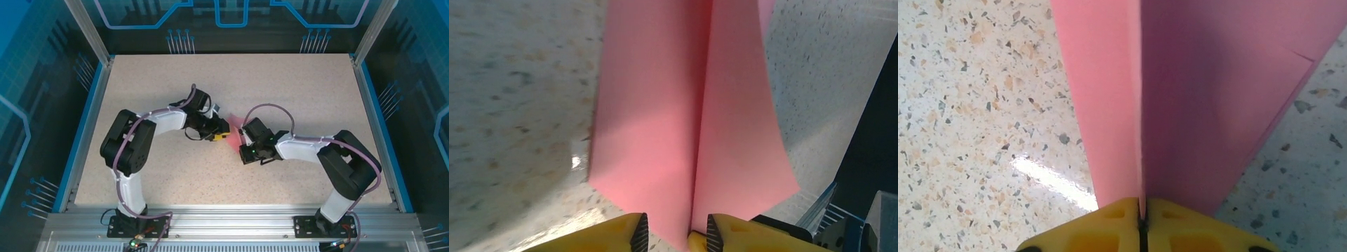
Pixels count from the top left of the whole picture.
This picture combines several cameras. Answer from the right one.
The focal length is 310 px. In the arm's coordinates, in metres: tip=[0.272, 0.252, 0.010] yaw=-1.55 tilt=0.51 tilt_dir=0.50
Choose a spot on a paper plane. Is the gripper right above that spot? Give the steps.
Paper plane: pixel (1202, 47)
Going straight down, the gripper lands at: (1145, 211)
Error right in the image ≈ 0.017 m
Error up in the image ≈ 0.049 m
Image right, in the arm's axes = (cos(yaw), sin(yaw)) = (cos(-1.55), sin(-1.55)) = (0.021, -1.000)
Image up, in the arm's axes = (-sin(yaw), cos(yaw)) = (1.000, 0.021)
Move = error right * image right + error up * image up = 0.017 * (0.021, -1.000) + 0.049 * (1.000, 0.021) = (0.049, -0.016) m
New position = tip + move = (0.272, 0.252) + (0.049, -0.016) = (0.321, 0.236) m
Length of the move = sqrt(0.049^2 + (-0.016)^2) = 0.052 m
Lined up (within 0.02 m)? 0.052 >= 0.02, so no
